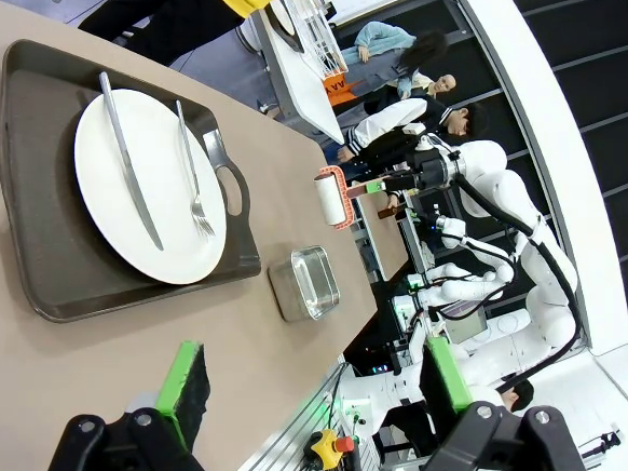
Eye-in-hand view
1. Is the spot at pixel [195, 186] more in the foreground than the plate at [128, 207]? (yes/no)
No.
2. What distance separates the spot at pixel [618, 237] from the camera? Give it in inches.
140.5in.
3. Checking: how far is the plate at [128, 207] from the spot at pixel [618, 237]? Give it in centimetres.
489.8cm.
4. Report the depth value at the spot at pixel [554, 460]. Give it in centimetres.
7.1cm.
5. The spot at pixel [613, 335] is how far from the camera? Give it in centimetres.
355.9cm.
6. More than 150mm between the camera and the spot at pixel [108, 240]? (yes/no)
Yes.
